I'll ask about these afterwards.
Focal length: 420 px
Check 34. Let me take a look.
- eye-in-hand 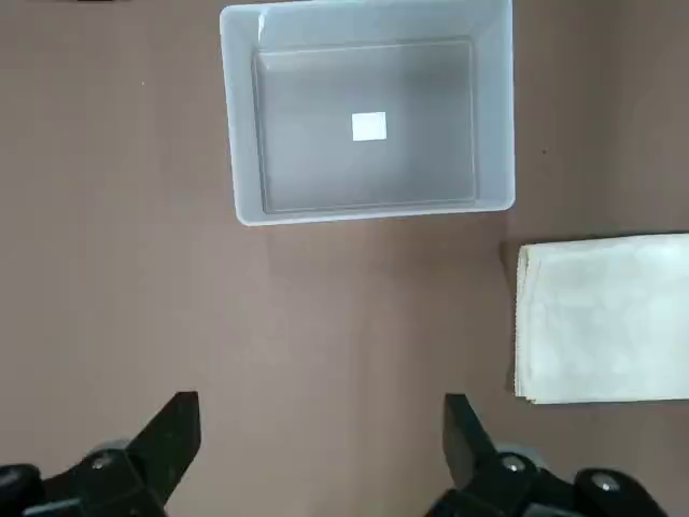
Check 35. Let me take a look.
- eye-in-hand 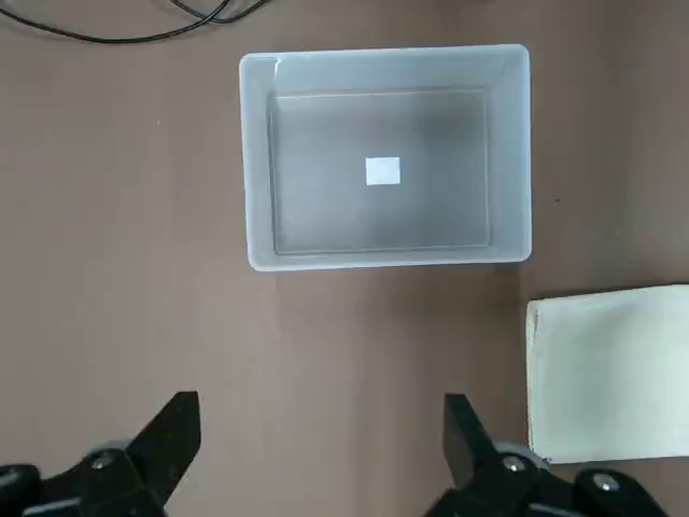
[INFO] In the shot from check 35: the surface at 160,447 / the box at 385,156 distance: 19.7 in
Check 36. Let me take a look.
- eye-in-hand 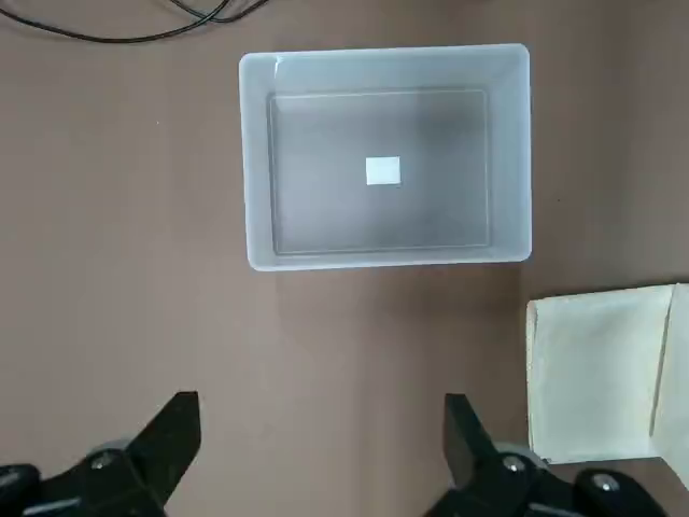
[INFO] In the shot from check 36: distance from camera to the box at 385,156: 22.1 in
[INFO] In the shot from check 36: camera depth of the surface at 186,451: 5.2 in
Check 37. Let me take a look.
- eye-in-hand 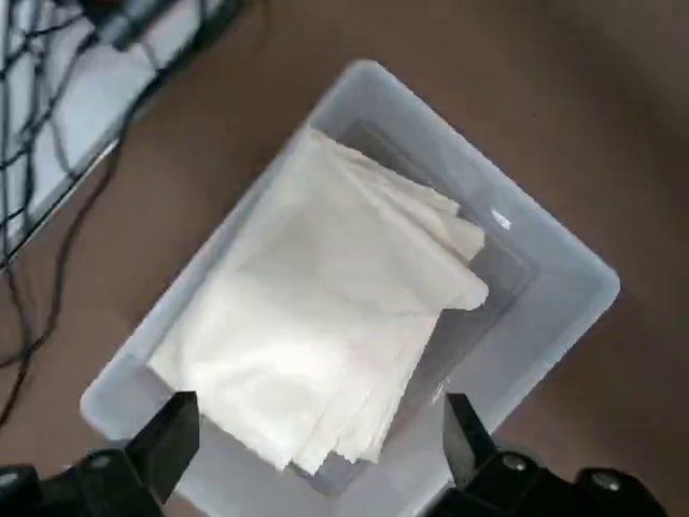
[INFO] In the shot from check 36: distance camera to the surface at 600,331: 22.0 in
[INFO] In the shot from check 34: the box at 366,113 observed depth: 22.1 in
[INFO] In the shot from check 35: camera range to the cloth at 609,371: 22.1 in
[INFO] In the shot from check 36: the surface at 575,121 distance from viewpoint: 21.9 in
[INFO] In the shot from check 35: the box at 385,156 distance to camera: 22.2 in
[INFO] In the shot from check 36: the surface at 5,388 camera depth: 22.9 in
